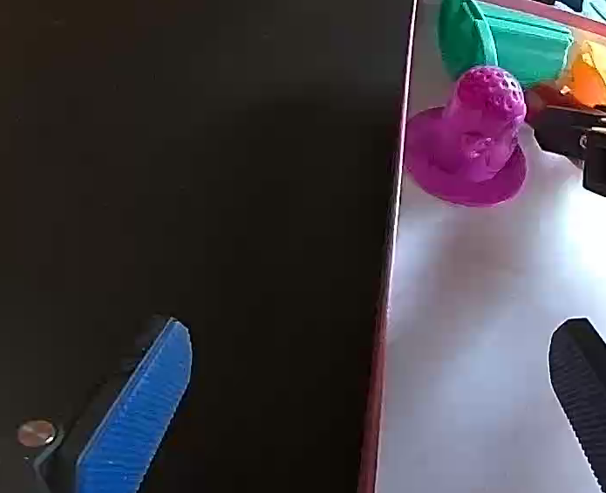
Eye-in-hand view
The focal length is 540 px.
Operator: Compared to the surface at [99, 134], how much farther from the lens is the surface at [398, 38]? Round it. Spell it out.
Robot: Five centimetres
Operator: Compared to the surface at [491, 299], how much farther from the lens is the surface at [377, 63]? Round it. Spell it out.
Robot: Ten centimetres
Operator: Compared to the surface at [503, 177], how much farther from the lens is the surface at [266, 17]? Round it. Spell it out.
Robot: Nine centimetres
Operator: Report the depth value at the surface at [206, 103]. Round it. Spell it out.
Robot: Twenty-six centimetres
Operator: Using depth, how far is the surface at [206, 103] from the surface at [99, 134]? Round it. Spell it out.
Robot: Six centimetres
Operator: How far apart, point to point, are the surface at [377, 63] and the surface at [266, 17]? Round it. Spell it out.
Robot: Eight centimetres
